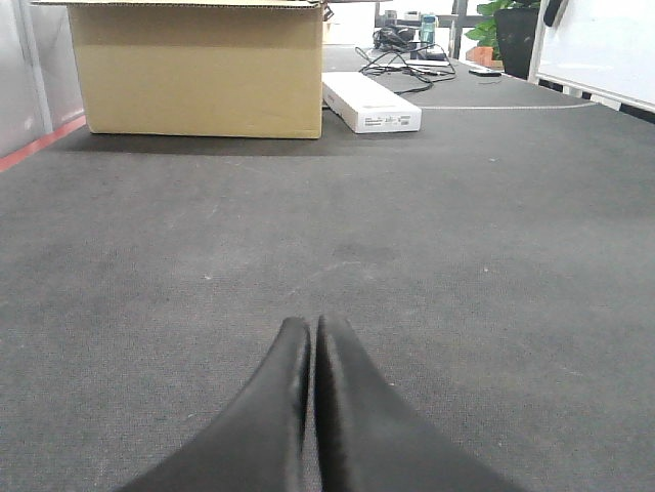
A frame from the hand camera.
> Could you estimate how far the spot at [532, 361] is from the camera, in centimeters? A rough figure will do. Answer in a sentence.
The distance from the camera to the spot at [532, 361] is 39 cm.
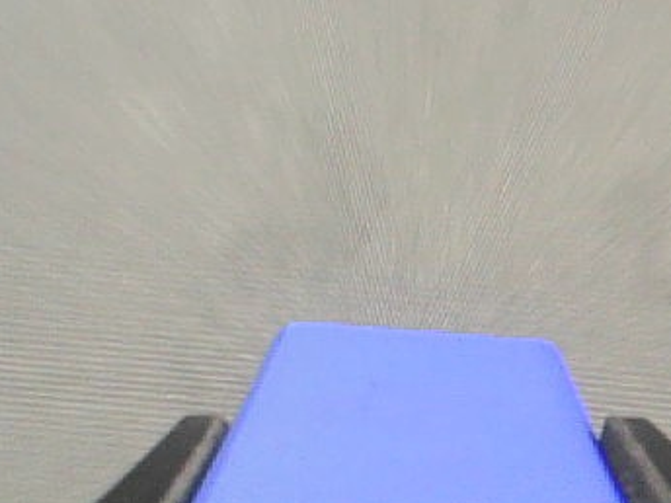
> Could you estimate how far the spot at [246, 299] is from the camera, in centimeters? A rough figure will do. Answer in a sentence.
The distance from the camera to the spot at [246, 299] is 34 cm.
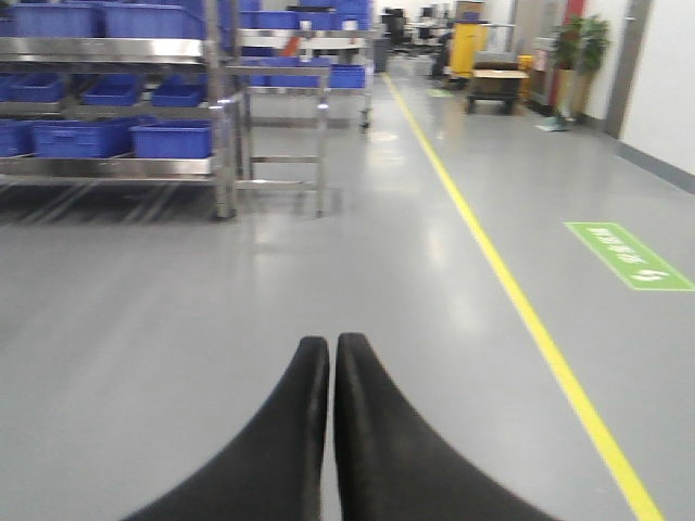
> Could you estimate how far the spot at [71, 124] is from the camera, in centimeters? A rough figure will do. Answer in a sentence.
The distance from the camera to the spot at [71, 124] is 256 cm.
